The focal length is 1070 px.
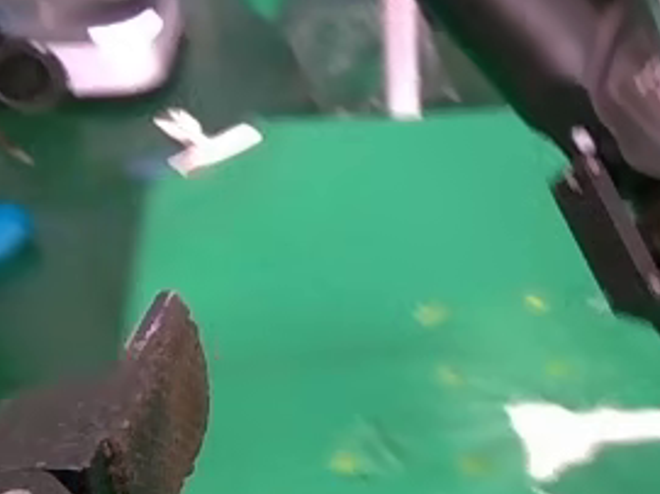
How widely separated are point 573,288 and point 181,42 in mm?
2061

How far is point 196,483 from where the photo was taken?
58.1 cm

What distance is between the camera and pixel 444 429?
0.592 meters

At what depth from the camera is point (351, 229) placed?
2.433ft

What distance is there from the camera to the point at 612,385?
0.605m

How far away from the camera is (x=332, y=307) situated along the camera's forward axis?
68.0cm

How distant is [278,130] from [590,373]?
35.0 centimetres

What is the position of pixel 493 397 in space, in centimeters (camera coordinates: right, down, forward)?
(9.5, 8.7, 60.5)

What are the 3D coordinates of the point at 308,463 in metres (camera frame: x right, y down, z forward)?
(-0.010, 0.118, 0.584)

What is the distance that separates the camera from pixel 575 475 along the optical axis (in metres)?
0.557

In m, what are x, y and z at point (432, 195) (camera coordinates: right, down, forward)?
(0.076, -0.037, 0.764)

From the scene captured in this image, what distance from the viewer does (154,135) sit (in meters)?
2.308

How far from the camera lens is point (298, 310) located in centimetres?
68.3

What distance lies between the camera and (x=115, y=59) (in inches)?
90.97

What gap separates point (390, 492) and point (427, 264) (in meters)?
0.189
